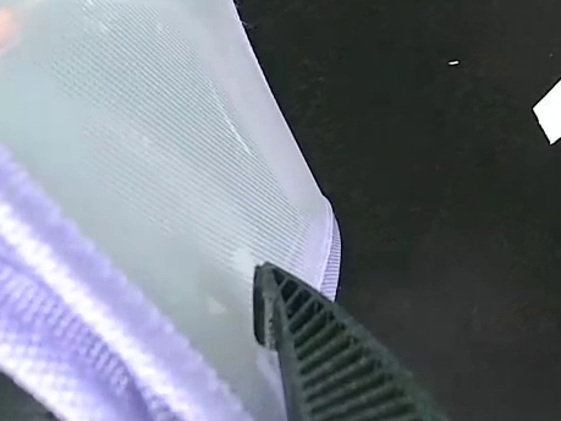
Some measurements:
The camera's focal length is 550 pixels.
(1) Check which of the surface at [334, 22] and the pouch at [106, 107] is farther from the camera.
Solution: the surface at [334, 22]
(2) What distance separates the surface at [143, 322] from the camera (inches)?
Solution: 4.0 in
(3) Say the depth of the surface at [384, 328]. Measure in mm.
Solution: 273 mm
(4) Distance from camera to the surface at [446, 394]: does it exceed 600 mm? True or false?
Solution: false
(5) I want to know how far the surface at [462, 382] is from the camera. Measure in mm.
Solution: 279 mm
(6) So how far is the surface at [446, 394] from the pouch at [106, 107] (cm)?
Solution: 21.1 cm
